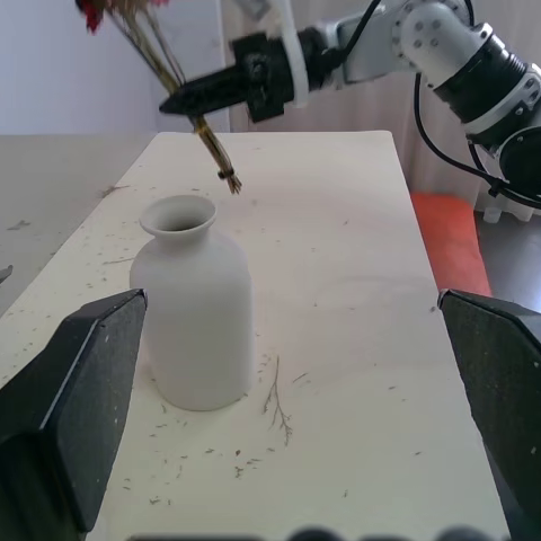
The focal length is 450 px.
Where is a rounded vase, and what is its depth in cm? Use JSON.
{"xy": [192, 319], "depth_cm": 26.0}
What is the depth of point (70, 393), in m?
0.063
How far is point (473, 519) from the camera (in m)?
0.243
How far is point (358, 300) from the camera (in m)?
0.397
